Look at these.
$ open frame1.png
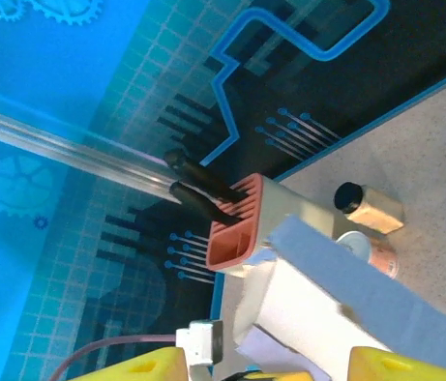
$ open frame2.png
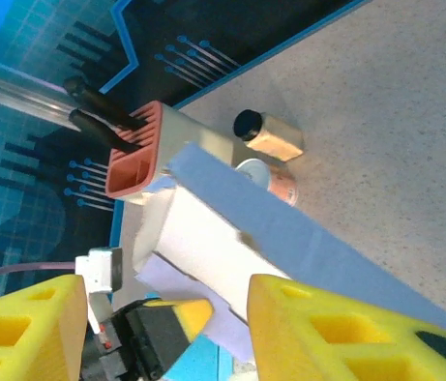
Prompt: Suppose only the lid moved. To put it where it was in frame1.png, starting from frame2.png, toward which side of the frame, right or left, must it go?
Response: Right.

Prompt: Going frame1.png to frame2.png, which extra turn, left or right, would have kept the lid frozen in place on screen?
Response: Left.

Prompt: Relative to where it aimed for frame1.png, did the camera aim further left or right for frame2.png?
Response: Right.

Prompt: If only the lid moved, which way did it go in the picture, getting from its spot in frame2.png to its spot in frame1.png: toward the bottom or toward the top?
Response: Toward the bottom.

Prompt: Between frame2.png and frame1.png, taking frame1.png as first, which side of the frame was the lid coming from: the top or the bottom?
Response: The bottom.

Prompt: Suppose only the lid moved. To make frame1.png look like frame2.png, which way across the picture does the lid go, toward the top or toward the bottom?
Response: Toward the top.

